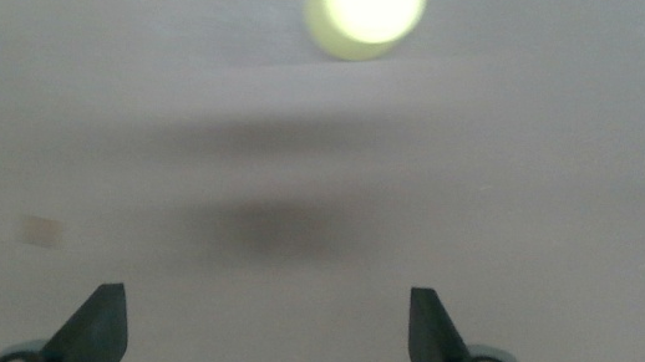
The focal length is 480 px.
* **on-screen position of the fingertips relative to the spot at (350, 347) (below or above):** Above
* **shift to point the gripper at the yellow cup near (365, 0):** Right: 4.7 cm and up: 11.6 cm
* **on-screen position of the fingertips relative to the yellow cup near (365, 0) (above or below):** Below
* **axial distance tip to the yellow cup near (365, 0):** 12.9 cm
